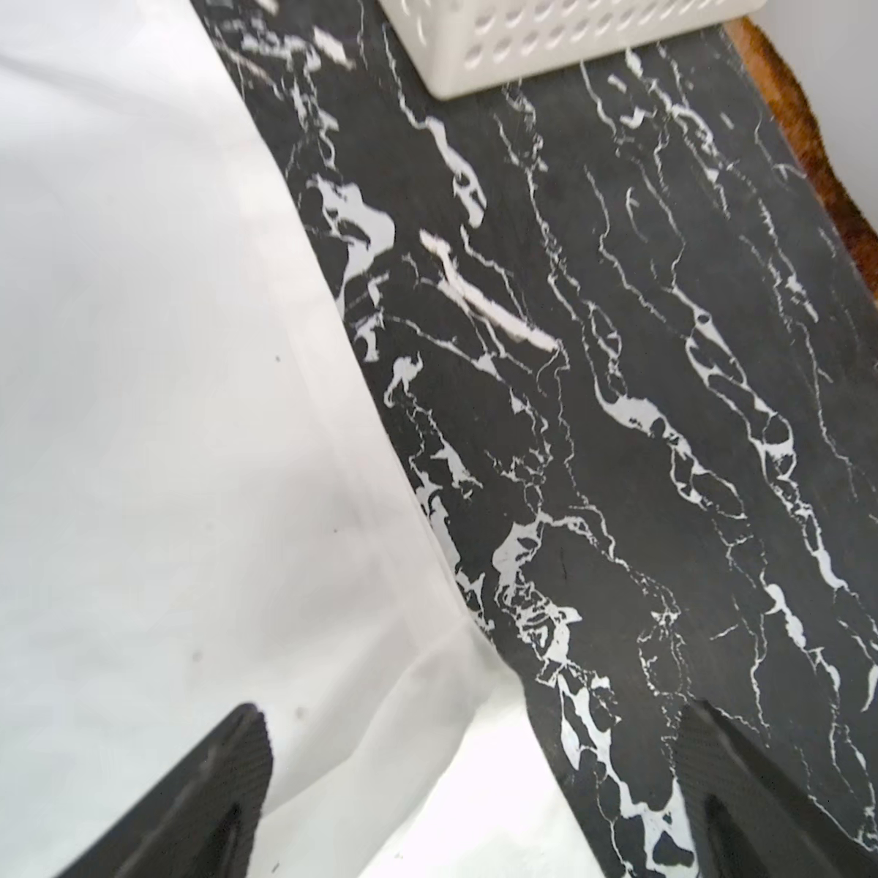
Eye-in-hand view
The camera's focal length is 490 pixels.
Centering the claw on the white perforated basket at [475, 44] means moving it 0.2 cm left and 13.5 cm up.
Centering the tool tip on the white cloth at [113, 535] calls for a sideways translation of 11.6 cm left.
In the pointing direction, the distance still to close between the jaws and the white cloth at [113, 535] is 6.4 cm.
